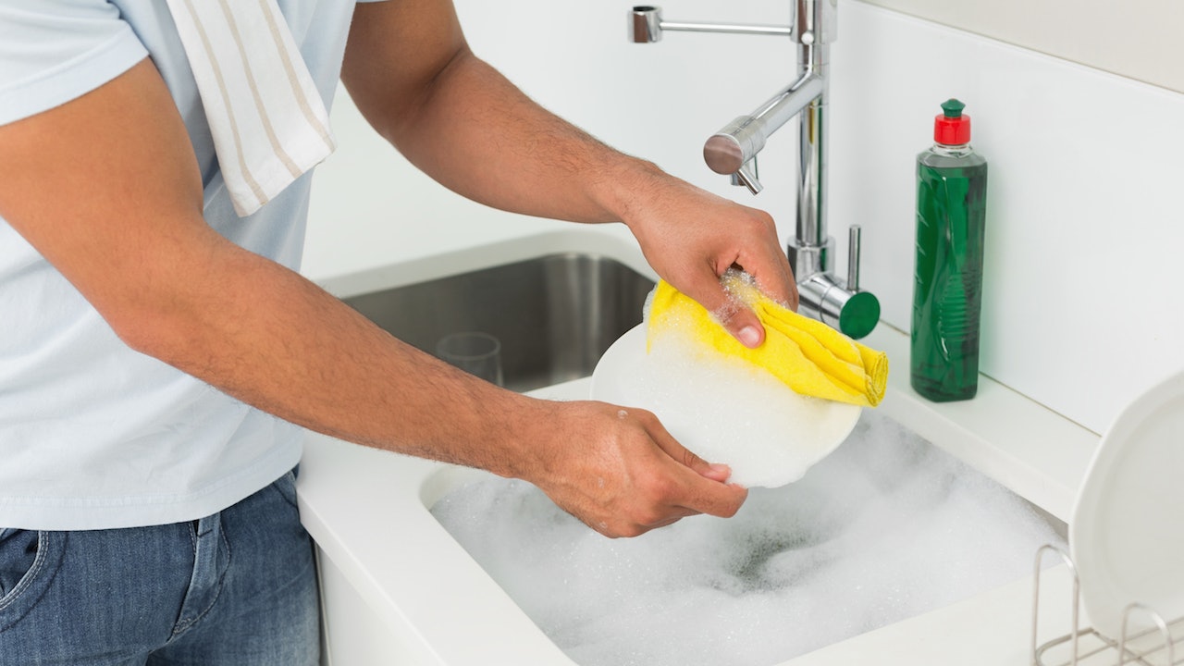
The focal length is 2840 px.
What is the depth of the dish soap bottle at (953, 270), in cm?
250.4
